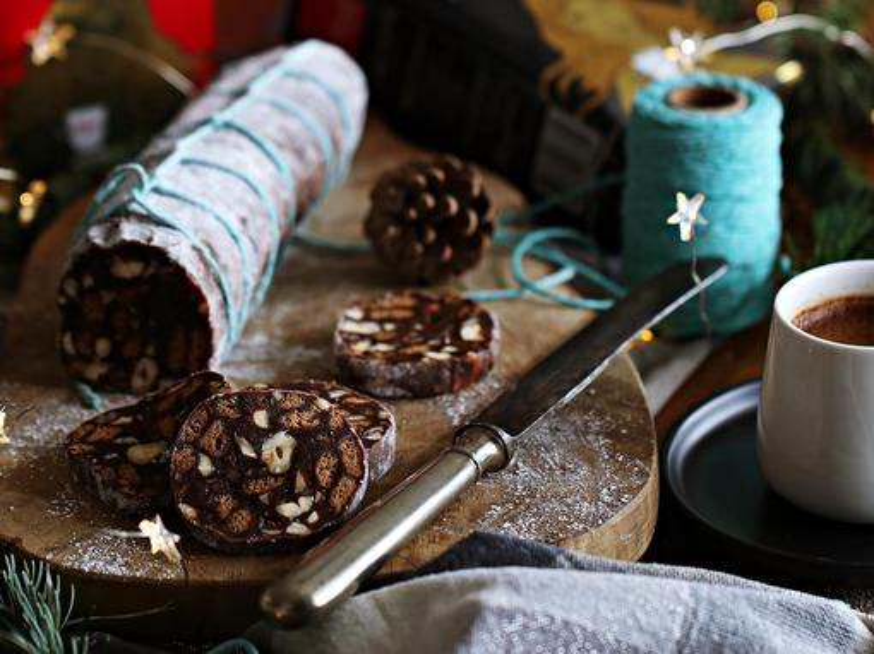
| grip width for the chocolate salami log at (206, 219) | 7 cm. |
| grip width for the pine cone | 5 cm. |
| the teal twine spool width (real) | 6 cm. |
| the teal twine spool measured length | 10 cm. |
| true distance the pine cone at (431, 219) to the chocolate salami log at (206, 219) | 10 cm. |
